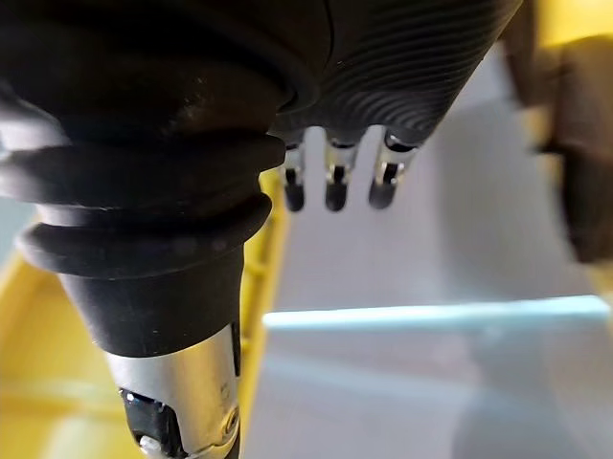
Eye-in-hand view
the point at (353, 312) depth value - 94.9cm.
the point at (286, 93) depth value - 7.3cm.
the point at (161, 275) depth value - 6.5cm.
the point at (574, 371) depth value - 63.1cm.
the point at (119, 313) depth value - 6.9cm.
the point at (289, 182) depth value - 16.7cm.
